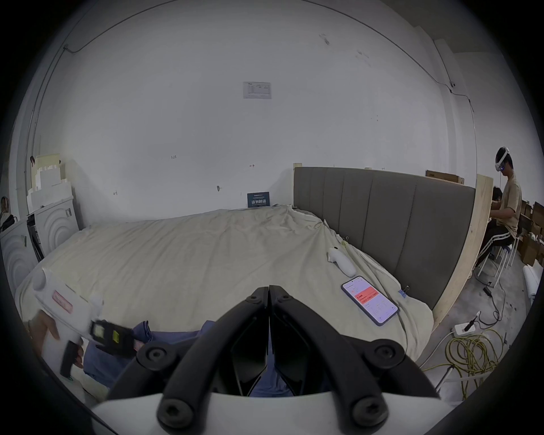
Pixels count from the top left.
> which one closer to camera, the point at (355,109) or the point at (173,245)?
The point at (173,245).
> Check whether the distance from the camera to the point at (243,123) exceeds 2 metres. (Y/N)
N.
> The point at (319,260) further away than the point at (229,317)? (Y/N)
Y.
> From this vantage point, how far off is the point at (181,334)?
0.260 metres.
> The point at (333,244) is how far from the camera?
0.581 metres.
